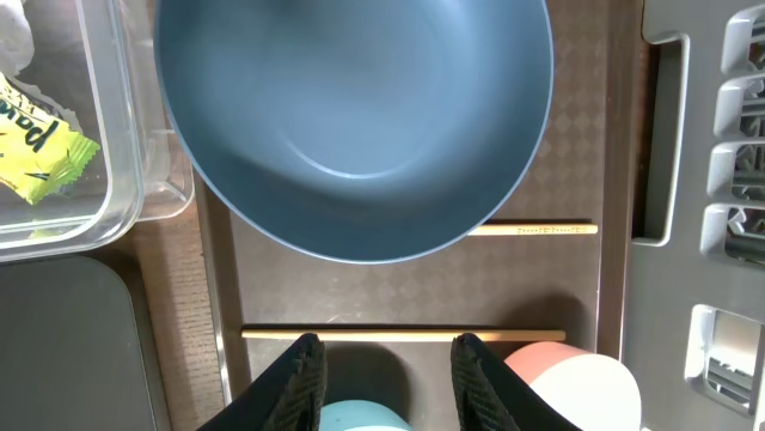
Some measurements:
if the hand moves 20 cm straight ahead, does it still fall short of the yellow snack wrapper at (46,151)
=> no
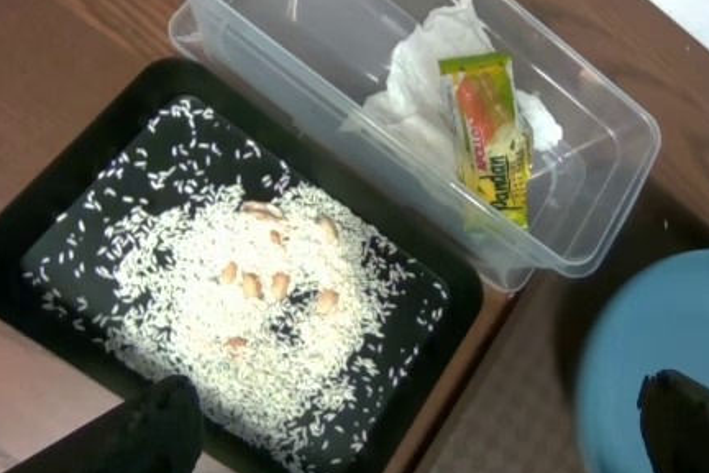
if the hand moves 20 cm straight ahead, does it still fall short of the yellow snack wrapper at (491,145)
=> yes
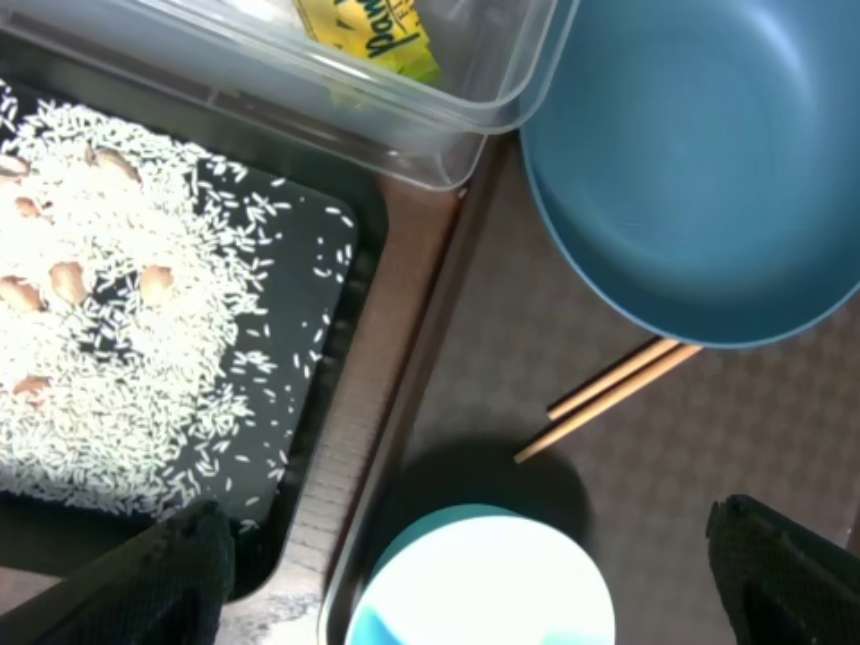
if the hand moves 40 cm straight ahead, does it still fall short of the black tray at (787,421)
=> no
